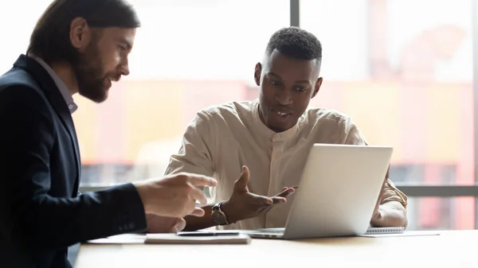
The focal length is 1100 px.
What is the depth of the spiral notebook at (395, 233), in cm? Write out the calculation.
Endpoints: (359, 235), (439, 235)
Actual span ≈ 13.9 cm
Apparent span = 439 - 359 = 80 px
Distance from the camera = focal length × actual span / apparent span = 1100 × 13.9 / 80 = 191.1 cm
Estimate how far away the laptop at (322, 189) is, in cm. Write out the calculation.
Endpoints: (240, 231), (392, 147)
Actual span ≈ 27.3 cm
Apparent span = √((392 - 240)² + (231 - 147)²) = 174 px
Distance from the camera = focal length × actual span / apparent span = 1100 × 27.3 / 174 = 172.6 cm
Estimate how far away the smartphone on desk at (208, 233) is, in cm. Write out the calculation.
Endpoints: (176, 233), (239, 233)
Actual span ≈ 10.1 cm
Apparent span = 239 - 176 = 63 px
Distance from the camera = focal length × actual span / apparent span = 1100 × 10.1 / 63 = 176.3 cm
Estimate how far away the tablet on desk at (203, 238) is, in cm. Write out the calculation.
Endpoints: (145, 237), (250, 237)
Actual span ≈ 16.1 cm
Apparent span = 250 - 145 = 105 px
Distance from the camera = focal length × actual span / apparent span = 1100 × 16.1 / 105 = 168.7 cm
